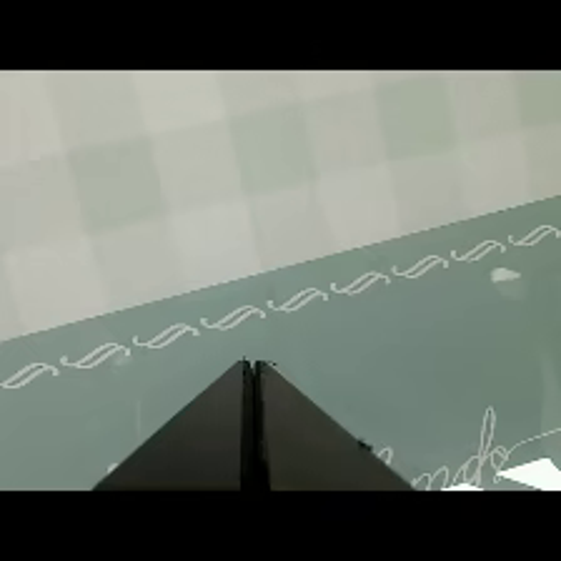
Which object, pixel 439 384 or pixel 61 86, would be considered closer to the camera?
pixel 61 86

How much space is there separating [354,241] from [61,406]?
17.0 cm

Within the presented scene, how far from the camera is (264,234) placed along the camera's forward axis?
307 mm

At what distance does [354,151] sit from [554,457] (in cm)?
21.5

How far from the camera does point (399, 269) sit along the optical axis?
0.325 m

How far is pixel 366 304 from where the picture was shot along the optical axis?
0.322 meters

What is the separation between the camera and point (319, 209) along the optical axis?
1.024 ft

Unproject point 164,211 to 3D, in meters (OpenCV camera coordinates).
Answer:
(-0.048, -0.039, 0.295)

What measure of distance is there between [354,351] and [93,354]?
0.442 ft

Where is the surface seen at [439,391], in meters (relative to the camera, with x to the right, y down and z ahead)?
(0.099, 0.057, 0.335)

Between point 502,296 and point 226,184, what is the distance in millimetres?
168

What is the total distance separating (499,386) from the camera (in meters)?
0.343

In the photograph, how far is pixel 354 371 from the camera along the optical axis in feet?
1.062

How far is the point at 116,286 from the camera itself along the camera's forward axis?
293 millimetres

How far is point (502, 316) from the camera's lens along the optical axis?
340mm

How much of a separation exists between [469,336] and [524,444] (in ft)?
0.244

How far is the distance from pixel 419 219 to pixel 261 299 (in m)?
0.097

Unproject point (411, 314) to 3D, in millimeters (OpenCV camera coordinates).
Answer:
(82, 13, 328)

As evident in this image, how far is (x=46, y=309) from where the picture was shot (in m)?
0.287

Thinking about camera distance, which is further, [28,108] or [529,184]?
[529,184]
